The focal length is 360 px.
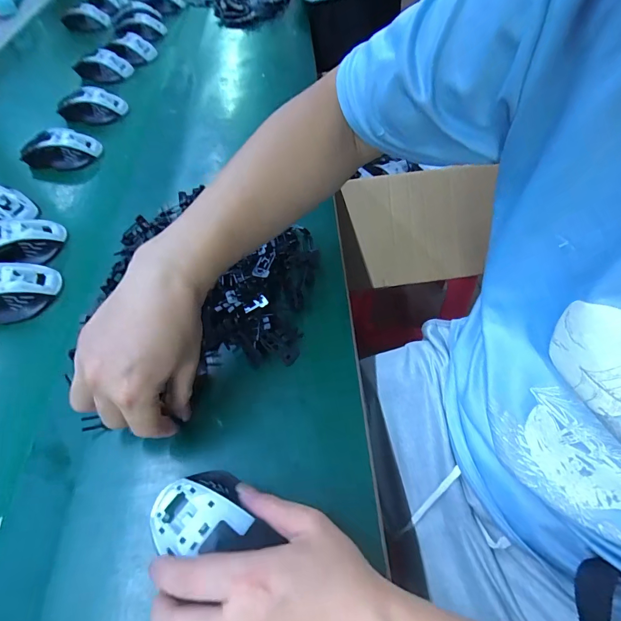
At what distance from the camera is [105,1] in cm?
101.1

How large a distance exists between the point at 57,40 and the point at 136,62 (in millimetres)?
435

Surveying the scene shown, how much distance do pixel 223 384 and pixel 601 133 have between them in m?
0.341

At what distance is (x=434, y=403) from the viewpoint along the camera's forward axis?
0.397 meters

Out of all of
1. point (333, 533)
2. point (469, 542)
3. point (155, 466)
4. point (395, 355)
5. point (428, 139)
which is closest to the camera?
point (333, 533)

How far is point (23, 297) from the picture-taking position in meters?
0.407

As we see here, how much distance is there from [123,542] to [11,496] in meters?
0.112

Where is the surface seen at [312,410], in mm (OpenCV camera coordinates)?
(2, 94, 340)

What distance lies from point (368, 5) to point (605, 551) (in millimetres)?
1039

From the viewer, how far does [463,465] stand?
0.359 metres

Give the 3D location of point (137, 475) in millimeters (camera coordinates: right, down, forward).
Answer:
(-148, 141, 309)

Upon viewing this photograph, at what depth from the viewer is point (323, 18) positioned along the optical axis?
83.1 centimetres

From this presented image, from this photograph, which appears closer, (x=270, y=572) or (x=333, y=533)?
(x=270, y=572)

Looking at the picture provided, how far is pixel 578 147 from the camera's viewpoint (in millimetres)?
215

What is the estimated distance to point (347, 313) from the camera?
409mm

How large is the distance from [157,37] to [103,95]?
0.359 meters

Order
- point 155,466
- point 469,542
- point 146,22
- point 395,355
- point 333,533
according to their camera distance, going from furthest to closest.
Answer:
point 146,22
point 395,355
point 469,542
point 155,466
point 333,533

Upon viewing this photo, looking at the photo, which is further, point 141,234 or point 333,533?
point 141,234

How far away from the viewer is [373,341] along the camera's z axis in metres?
0.950

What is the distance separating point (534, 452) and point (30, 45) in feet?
4.653

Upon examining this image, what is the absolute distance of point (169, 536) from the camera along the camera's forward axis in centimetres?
26.5

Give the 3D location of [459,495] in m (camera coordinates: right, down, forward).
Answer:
(0.150, 0.186, 0.364)

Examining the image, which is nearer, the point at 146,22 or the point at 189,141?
the point at 189,141
